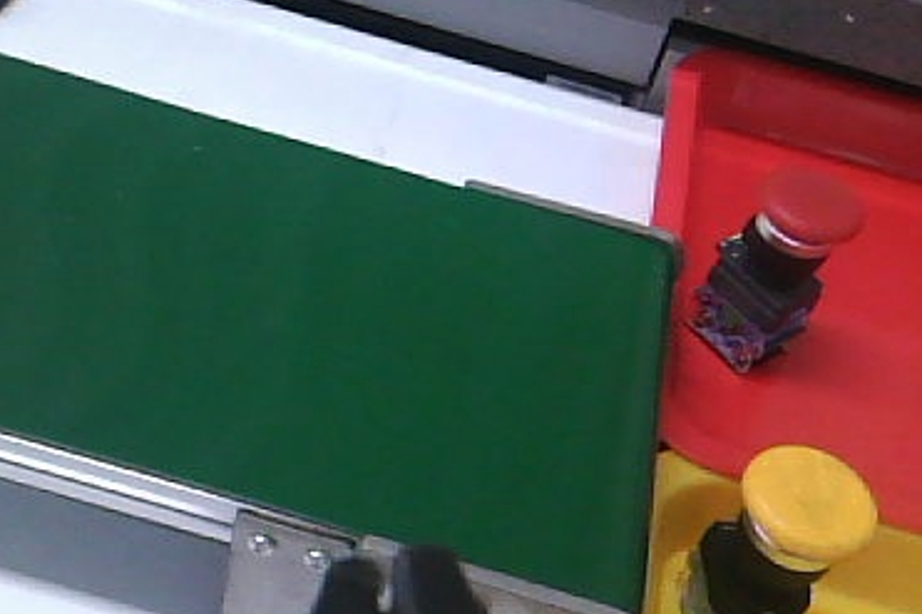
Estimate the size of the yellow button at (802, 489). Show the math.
Physical size ≈ 3.6 cm
Opposite edges: (784, 445), (834, 562)
Apparent size = √((834 - 784)² + (562 - 445)²) = 127 px
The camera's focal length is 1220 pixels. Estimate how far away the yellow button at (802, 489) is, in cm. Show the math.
Distance = focal length · physical size / apparent size = 1220 · 3.6 / 127 = 34.6 cm
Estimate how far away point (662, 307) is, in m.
0.402
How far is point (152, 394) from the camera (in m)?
0.341
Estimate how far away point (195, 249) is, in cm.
38.2
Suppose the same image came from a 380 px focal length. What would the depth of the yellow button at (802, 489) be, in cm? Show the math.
Distance = focal length · physical size / apparent size = 380 · 3.6 / 127 = 10.8 cm
